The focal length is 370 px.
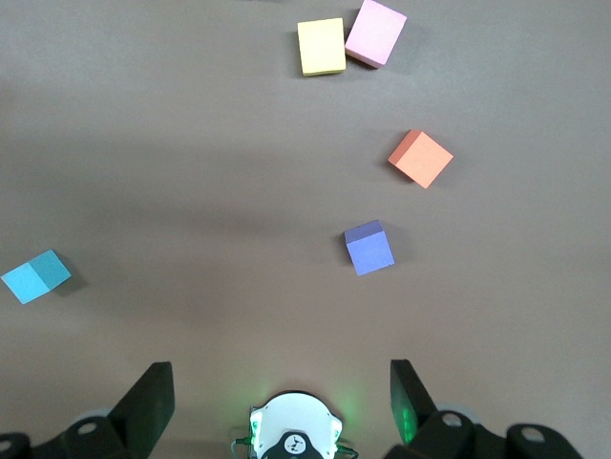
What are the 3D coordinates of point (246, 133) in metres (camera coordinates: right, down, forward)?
(-0.097, -0.154, 0.585)

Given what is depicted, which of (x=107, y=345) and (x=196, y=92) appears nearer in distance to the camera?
(x=196, y=92)

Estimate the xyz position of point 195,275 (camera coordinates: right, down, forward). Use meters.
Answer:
(-0.204, 0.081, 0.670)

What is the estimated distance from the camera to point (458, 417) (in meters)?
0.103

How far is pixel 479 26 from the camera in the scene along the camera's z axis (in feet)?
1.711

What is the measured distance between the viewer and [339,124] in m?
0.576

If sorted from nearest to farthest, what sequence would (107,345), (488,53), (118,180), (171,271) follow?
1. (488,53)
2. (118,180)
3. (171,271)
4. (107,345)

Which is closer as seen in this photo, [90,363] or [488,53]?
[488,53]

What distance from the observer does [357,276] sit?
2.160ft

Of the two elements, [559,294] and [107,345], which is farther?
[107,345]

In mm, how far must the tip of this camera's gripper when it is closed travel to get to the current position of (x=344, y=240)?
481

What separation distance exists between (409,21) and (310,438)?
2.295 feet

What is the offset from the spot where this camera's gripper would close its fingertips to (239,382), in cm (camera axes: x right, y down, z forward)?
(-12.8, 24.7, 58.1)

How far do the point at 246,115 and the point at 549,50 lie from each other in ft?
1.486

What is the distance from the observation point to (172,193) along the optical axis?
621mm

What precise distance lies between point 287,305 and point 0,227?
528mm

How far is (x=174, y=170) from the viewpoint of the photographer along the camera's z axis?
0.608 meters

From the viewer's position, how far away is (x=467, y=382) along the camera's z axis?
72.0 centimetres

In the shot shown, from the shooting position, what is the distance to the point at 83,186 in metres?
0.619

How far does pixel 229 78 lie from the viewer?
1.835ft

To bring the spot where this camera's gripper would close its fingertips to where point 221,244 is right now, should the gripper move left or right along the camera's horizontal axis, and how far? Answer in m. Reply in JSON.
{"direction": "left", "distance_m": 0.141}

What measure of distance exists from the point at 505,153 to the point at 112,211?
65.6 centimetres

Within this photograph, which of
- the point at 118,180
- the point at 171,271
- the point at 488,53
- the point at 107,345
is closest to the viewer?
the point at 488,53

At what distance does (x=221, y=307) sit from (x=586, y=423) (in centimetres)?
76.5

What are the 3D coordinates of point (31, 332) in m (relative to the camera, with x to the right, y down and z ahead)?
(-0.546, 0.200, 0.723)

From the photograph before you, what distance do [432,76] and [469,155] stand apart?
135mm

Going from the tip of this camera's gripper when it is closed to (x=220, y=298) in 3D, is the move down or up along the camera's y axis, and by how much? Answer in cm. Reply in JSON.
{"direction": "down", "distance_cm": 6.6}
